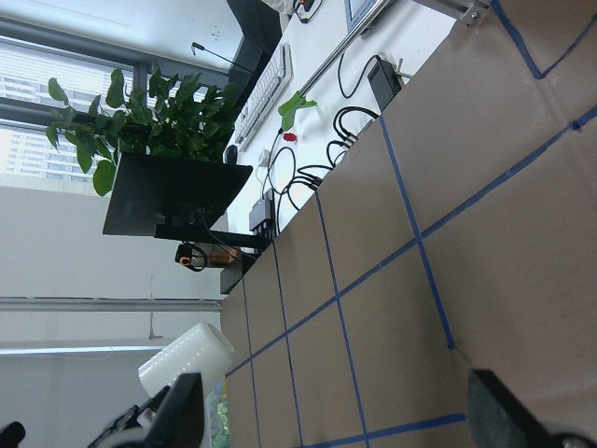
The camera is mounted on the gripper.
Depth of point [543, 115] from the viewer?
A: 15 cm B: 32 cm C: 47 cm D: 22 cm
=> C: 47 cm
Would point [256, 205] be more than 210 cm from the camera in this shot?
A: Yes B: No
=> B: No
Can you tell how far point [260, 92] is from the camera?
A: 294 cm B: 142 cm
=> B: 142 cm
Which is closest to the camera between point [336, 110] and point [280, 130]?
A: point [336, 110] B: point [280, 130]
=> A: point [336, 110]
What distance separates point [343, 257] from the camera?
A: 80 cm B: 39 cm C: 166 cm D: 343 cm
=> A: 80 cm
